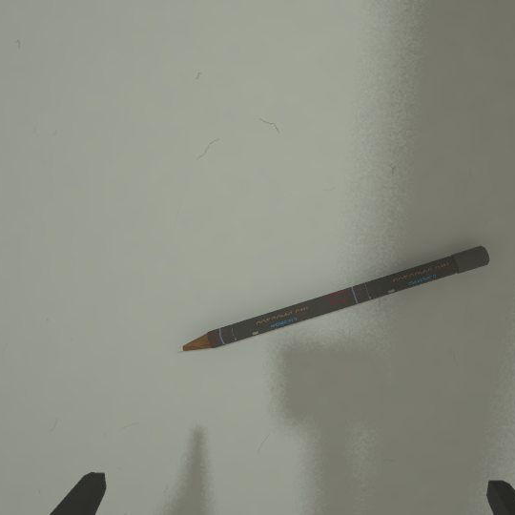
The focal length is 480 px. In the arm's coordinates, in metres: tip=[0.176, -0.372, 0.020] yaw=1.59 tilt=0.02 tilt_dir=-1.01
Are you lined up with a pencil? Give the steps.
Pencil: at (342, 298)
Going straight down, the gripper lands at: (300, 317)
Gap right in the picture ≈ 0.018 m
Gap up in the picture ≈ 0.009 m
Picture right, in the arm's axes = (cos(yaw), sin(yaw)) = (cos(1.59), sin(1.59)) = (-0.019, 1.000)
Picture up, in the arm's axes = (-sin(yaw), cos(yaw)) = (-1.000, -0.019)
Move = gap right × picture right + gap up × picture up = 0.018 × (-0.019, 1.000) + 0.009 × (-1.000, -0.019) = (-0.009, 0.018) m
Target = tip + move = (0.176, -0.372) + (-0.009, 0.018) = (0.167, -0.354) m
Length of the move = √((-0.009)² + 0.018²) = 0.02012 m
Lined up (within 0.02 m)? 0.02012 ≥ 0.02, so no
